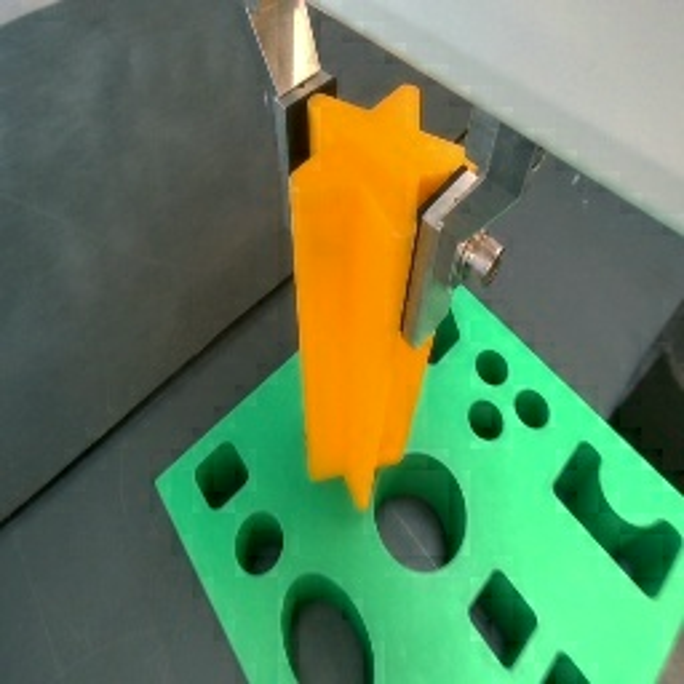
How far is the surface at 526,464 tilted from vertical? 89 degrees
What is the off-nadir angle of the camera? 38 degrees
